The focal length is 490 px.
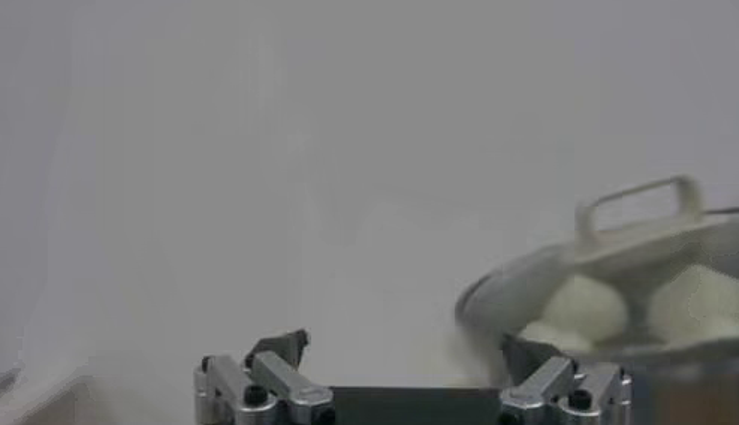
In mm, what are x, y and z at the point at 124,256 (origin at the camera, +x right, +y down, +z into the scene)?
(-353, 64, 719)

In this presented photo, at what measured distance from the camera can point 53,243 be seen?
718 millimetres

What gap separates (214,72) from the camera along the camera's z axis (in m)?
0.71

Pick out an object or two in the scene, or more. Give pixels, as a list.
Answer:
- lid (652, 258)

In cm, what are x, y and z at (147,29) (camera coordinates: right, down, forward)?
(-31.5, -26.0, 71.0)

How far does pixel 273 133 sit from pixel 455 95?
268mm

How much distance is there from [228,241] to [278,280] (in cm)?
9.2

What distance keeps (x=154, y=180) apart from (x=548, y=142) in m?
0.57

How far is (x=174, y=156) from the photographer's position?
2.347 feet

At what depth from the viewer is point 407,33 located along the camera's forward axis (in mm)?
704

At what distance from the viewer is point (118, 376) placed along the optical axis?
0.72 meters

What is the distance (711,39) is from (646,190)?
0.23 metres

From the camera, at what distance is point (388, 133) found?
0.71m

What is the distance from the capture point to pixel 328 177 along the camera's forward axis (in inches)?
28.09

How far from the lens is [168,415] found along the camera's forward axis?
28.46 inches
